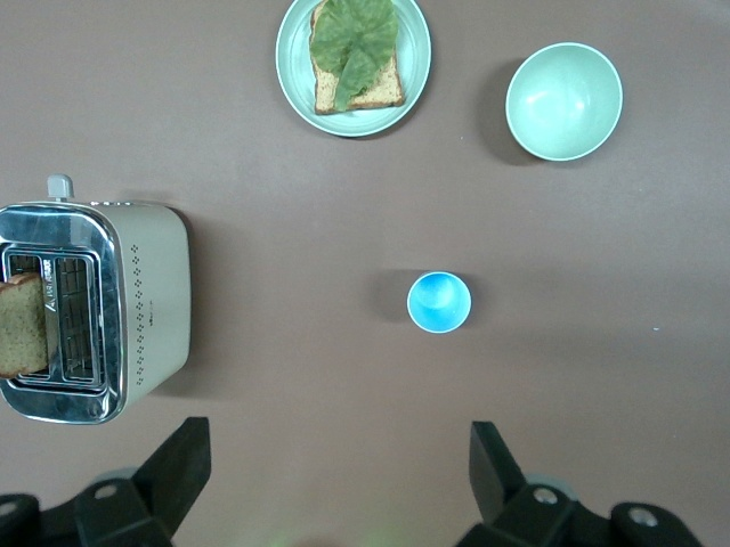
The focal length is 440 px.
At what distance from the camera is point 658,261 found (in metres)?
0.60

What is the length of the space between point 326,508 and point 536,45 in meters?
0.73

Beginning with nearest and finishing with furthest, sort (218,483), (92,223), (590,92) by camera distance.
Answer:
(92,223) < (590,92) < (218,483)

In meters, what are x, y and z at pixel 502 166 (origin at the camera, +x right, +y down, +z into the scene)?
(0.179, -0.149, 0.590)

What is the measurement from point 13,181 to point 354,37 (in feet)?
1.75

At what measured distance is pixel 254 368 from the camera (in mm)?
663

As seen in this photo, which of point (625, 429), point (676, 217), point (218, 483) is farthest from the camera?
point (218, 483)

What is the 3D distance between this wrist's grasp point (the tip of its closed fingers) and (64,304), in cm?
45.5

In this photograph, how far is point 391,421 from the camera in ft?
2.17

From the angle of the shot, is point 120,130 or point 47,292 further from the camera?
point 120,130

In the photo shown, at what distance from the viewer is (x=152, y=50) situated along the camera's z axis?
0.60 metres

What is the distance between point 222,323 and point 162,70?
1.188 feet

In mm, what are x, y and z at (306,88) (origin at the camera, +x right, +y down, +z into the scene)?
(-82, -251, 581)

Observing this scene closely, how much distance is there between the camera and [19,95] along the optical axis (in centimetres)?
62.0

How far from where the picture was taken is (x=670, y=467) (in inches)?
25.31

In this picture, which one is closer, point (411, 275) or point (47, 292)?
point (47, 292)

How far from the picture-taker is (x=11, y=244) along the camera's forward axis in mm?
469

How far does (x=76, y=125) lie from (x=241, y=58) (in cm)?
25.7

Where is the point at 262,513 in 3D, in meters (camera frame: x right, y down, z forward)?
(-0.169, 0.377, 0.703)

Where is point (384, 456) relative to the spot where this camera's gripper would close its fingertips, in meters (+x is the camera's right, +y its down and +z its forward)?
(0.035, 0.209, 0.508)

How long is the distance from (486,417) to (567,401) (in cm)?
11.8

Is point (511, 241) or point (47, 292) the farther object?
point (511, 241)

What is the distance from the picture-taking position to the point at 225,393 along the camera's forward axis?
26.50 inches

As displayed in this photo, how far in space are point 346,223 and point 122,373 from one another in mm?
330

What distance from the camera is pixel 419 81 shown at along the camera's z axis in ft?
1.85

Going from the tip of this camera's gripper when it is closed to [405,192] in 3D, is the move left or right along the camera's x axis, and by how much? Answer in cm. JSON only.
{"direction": "right", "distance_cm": 6.1}

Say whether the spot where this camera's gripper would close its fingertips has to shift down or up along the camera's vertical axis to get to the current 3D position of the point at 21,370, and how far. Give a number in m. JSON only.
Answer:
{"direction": "down", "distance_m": 0.038}
